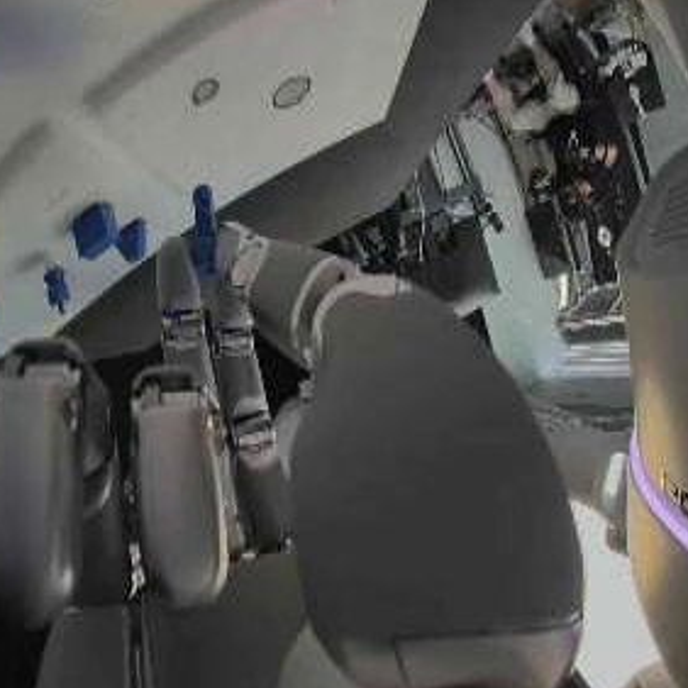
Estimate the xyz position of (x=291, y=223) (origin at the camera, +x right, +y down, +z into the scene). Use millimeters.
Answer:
(-66, -125, 408)

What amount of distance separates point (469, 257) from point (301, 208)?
1.31 m

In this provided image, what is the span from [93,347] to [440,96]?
1.620 ft

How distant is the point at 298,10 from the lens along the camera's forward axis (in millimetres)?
109

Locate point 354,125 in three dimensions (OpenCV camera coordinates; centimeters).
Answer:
(1.1, -14.3, 24.8)

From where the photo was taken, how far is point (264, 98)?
0.497 feet

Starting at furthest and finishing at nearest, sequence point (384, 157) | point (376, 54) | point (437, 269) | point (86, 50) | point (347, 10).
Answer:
point (437, 269) → point (384, 157) → point (376, 54) → point (347, 10) → point (86, 50)

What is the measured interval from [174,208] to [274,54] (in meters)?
0.12

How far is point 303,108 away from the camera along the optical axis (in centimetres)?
18.2

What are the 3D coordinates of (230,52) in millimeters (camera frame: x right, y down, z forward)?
(-44, -96, 109)

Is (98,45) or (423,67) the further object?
(423,67)

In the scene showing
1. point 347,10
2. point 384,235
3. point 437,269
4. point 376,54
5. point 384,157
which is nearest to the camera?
point 347,10

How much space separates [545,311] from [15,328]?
11.814 ft

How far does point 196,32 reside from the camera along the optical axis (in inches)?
3.61

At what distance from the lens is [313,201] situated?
0.38m

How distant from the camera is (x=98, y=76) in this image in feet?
0.27

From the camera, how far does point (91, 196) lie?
12.8cm

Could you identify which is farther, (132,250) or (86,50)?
(132,250)

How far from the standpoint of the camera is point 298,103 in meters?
0.17

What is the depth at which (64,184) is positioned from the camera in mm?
109

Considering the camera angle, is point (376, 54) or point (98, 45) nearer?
point (98, 45)

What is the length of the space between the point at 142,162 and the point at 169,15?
0.07 m

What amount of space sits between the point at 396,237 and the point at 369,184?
44.0 centimetres
